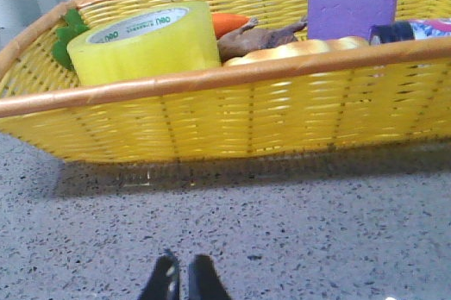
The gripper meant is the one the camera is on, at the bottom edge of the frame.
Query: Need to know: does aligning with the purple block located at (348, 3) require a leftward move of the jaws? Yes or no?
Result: No
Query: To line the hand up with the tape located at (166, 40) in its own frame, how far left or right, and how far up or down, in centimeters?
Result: Left by 0.6 cm, up by 5.4 cm
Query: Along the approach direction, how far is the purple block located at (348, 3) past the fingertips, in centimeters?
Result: 24.7 cm
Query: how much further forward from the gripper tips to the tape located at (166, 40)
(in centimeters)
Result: 20.0 cm
